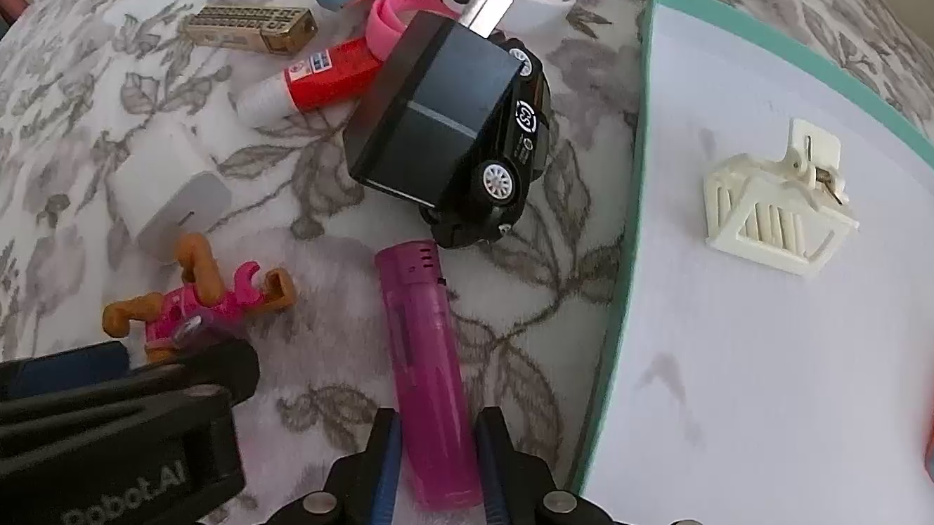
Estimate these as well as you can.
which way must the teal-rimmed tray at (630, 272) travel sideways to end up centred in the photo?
left
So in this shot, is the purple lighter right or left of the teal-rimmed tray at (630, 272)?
left
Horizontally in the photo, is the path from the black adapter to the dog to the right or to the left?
left
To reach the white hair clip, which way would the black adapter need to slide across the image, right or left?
right
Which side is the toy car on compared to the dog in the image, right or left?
right
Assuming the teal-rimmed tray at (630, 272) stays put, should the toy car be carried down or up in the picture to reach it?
down
